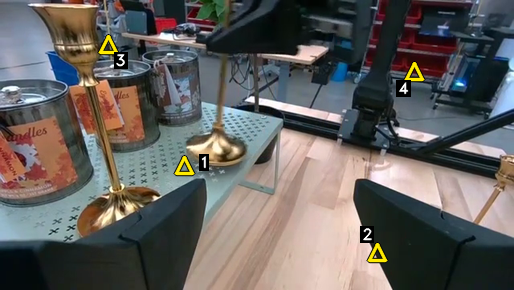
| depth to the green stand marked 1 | 0.29 m |
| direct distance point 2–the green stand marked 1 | 0.24 m |
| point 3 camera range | 2.44 m |
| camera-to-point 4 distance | 3.95 m |
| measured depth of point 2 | 0.09 m |
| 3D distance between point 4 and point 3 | 4.11 m |
